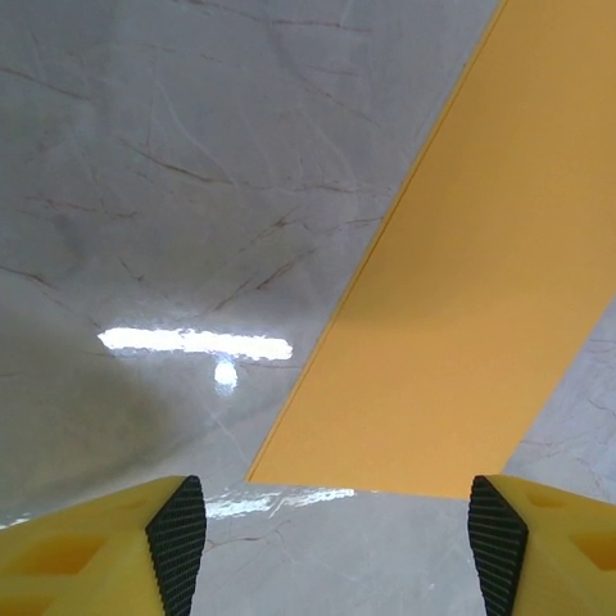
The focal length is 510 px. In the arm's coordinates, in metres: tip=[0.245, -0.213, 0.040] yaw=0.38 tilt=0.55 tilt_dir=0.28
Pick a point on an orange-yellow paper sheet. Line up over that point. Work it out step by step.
Orange-yellow paper sheet: pixel (588, 108)
Spot straight below the gripper: (275, 422)
Gap right in the image ≈ 0.083 m
Gap up in the image ≈ 0.059 m
Image right, in the arm's axes = (cos(yaw), sin(yaw)) = (cos(0.38), sin(0.38)) = (0.929, 0.371)
Image up, in the arm's axes = (-sin(yaw), cos(yaw)) = (-0.371, 0.929)
Move = gap right × image right + gap up × image up = 0.083 × (0.929, 0.371) + 0.059 × (-0.371, 0.929) = (0.055, 0.086) m
New position = tip + move = (0.245, -0.213) + (0.055, 0.086) = (0.300, -0.127) m
Distance to move = √(0.055² + 0.086²) = 0.102 m
Already lined up (within 0.02 m)? 0.102 ≥ 0.02, so no
